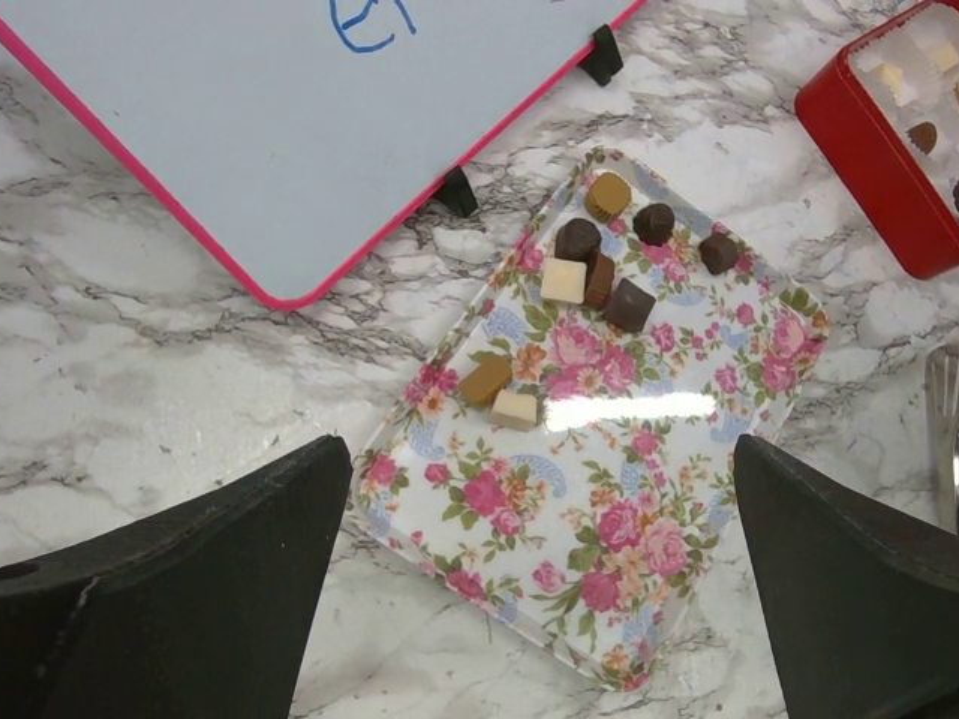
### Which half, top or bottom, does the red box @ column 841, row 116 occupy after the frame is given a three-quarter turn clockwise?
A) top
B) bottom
A)

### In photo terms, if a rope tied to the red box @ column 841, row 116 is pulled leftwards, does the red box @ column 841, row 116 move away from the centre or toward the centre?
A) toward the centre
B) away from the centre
A)

